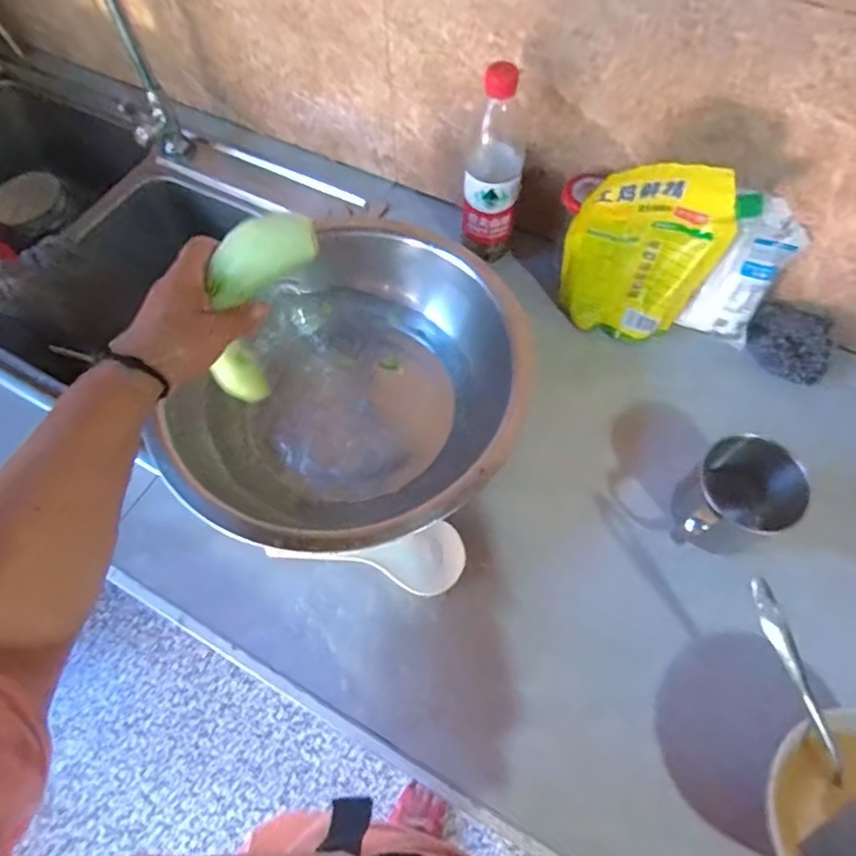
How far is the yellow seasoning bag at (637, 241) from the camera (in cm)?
57.1
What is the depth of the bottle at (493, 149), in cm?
62.1
